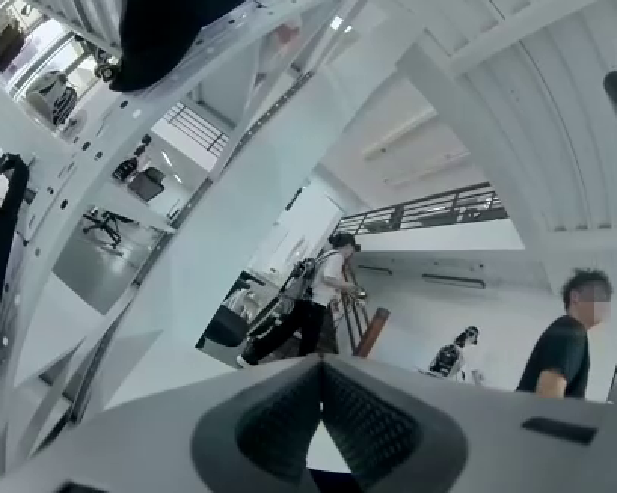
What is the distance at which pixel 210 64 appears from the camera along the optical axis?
0.716ft

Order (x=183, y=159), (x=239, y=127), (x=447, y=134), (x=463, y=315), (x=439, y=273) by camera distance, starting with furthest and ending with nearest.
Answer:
(x=183, y=159) → (x=447, y=134) → (x=439, y=273) → (x=463, y=315) → (x=239, y=127)

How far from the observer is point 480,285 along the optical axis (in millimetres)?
2913

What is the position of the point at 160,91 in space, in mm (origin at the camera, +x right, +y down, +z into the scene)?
(-161, -168, 193)

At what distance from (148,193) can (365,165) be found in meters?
5.904

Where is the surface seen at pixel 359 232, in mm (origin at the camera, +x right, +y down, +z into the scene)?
(1317, -349, 5741)

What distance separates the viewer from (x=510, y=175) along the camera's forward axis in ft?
4.705

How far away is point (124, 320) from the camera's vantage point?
537 mm

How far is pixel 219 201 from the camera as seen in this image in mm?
638

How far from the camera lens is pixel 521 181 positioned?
4.782 ft

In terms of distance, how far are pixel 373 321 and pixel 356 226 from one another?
331.7 cm

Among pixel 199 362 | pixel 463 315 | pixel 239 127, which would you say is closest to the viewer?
pixel 199 362

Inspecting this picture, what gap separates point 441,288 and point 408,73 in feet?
11.942

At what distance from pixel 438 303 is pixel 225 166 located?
410.6 centimetres

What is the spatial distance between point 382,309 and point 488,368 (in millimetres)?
1745

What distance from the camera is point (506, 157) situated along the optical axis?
4.504 feet

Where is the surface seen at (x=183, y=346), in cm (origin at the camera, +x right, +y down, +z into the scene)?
(-35.4, 28.2, 56.9)

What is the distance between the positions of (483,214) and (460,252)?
79.1cm

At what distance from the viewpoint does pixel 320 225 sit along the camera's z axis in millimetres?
3085

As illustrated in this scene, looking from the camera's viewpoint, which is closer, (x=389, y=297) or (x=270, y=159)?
(x=270, y=159)

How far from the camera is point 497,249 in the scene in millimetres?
2199

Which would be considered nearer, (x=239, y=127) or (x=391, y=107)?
(x=239, y=127)

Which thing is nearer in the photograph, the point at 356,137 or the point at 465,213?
the point at 465,213
